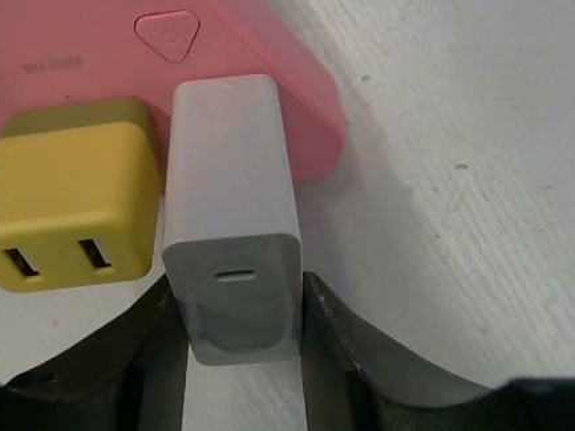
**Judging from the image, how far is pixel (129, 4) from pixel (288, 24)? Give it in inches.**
3.2 inches

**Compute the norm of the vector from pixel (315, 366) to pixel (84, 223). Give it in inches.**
2.3 inches

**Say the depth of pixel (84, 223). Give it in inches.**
4.4 inches

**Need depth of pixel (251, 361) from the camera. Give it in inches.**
5.4 inches

